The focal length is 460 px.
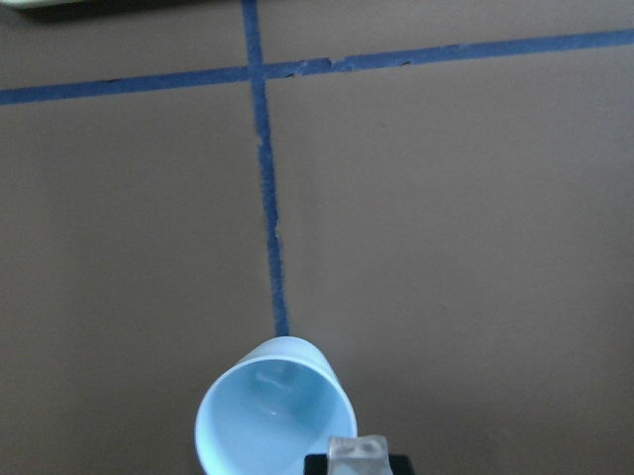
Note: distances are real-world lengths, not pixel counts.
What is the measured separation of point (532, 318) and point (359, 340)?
0.115 meters

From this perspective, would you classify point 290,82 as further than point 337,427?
Yes

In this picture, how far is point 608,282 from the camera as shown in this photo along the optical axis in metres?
0.301

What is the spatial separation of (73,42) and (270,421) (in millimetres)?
277

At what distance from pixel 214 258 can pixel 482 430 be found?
0.211 metres

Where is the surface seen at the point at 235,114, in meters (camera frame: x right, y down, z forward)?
(-0.054, -0.080, 0.299)

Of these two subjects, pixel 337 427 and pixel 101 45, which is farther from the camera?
pixel 101 45

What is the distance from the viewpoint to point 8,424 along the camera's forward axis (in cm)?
30.4

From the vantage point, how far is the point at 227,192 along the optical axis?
30.0 cm

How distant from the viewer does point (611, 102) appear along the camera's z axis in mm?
298

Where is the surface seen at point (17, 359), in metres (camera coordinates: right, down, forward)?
(-0.200, 0.082, 0.303)

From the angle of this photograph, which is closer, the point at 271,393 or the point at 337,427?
the point at 337,427

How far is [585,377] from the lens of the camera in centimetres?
30.2

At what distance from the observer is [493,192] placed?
29.9cm

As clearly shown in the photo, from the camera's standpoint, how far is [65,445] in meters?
0.304

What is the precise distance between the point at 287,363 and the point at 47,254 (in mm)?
174

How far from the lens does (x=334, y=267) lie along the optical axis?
0.301 metres

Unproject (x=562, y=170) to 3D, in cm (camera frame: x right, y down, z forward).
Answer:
(15.9, -4.3, 29.9)

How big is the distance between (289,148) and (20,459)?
27.5 cm

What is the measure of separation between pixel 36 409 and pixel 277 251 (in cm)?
19.3

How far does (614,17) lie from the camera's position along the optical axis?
297 millimetres
